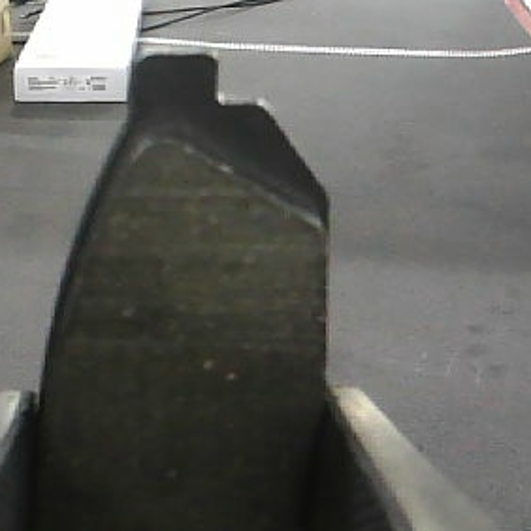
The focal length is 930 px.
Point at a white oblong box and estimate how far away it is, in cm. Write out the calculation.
Pixel: (83, 34)
Opposite edges: (31, 35), (138, 35)
Size in pixels = 138 - 31 = 107 px
Physical size ~ 14.0 cm
Distance = focal length * physical size / size in pixels = 930 * 14.0 / 107 = 121.7 cm
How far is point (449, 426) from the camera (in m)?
0.579
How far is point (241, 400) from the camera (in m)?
0.116
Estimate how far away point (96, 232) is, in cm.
11.5
